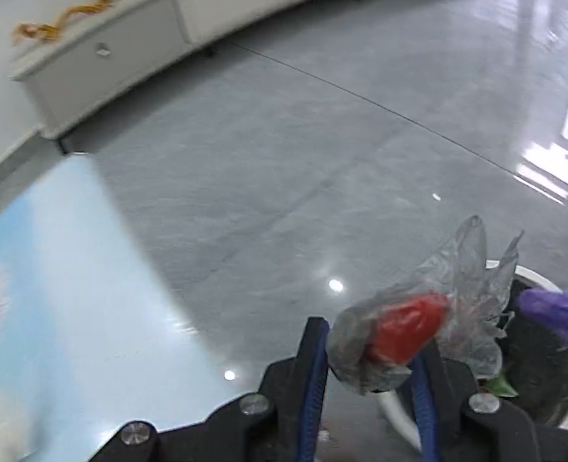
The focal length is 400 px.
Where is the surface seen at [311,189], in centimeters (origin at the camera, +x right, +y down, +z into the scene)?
(6.5, -10.0, 95.9)

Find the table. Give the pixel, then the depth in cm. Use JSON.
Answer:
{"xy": [50, 306], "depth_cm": 28.9}

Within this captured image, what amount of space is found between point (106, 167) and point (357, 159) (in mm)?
844

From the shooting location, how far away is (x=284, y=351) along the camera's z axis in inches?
28.15

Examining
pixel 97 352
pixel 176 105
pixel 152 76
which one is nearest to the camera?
pixel 97 352

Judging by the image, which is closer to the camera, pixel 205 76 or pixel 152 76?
pixel 205 76

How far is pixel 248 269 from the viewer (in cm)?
85.2

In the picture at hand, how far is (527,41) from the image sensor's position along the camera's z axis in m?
1.261

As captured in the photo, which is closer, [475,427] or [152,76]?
[475,427]

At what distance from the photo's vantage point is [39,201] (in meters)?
0.385

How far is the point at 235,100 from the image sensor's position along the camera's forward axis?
1.316 m

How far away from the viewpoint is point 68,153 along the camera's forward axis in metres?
1.381

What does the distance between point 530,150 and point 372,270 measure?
563 millimetres

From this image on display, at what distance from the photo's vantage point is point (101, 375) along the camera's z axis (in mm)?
240

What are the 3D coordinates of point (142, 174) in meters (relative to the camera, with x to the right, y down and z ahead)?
(-0.445, -0.168, 1.172)

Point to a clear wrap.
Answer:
[427, 319]

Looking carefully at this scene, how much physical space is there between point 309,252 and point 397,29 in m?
1.160

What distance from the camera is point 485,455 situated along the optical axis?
6.1cm

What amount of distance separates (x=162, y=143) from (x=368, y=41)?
87.6cm
